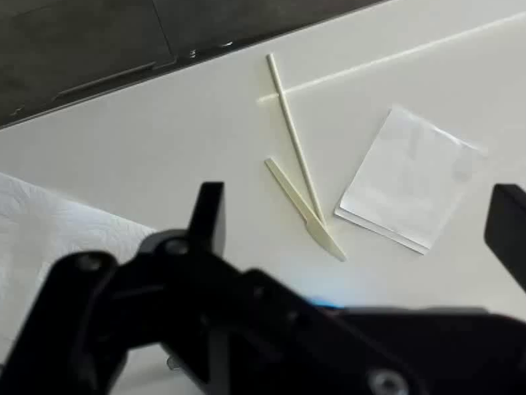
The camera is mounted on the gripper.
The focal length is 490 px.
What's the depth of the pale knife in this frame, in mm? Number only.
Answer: 531
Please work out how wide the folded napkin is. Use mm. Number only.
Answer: 123
